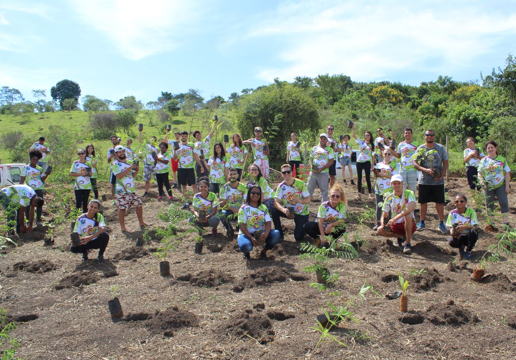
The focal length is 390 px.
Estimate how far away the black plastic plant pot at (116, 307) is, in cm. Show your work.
Endpoints: (112, 299), (118, 320)
Real size ≈ 23.2 cm
Apparent size = √((118 − 112)² + (320 − 299)²) = 22 px
Depth = focal length × real size ÷ apparent size = 390 × 23.2 ÷ 22 = 411.3 cm
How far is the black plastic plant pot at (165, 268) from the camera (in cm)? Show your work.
Endpoints: (163, 260), (165, 276)
Real size ≈ 21.6 cm
Apparent size = √((165 − 163)² + (276 − 260)²) = 16 px
Depth = focal length × real size ÷ apparent size = 390 × 21.6 ÷ 16 = 526.5 cm
